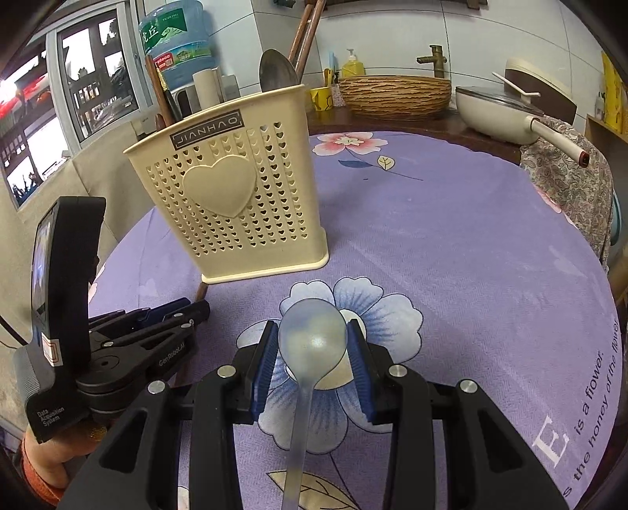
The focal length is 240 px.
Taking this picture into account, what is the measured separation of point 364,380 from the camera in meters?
0.08

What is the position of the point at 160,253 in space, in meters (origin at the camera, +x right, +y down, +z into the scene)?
(-0.217, -0.016, 0.292)

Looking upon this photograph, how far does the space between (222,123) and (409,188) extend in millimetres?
253

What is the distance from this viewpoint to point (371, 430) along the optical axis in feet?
0.38

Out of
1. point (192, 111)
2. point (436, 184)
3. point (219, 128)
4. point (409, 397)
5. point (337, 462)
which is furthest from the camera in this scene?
point (192, 111)

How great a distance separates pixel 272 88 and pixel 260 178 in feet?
0.23

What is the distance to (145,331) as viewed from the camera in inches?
4.26

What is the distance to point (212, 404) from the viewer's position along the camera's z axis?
6.0cm

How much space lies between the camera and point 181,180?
15.1cm

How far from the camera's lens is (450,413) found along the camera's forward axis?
0.201 ft

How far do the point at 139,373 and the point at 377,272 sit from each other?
0.19 metres

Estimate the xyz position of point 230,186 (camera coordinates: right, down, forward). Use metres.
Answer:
(-0.059, -0.056, 0.158)

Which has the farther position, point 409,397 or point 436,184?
point 436,184

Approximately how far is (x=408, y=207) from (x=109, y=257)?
495 millimetres

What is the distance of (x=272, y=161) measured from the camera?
0.15 metres

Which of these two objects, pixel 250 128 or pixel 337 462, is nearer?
pixel 337 462

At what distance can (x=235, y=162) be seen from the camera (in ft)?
0.48

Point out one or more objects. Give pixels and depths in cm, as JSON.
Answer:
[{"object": "cream holder", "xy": [235, 196], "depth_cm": 16.5}]
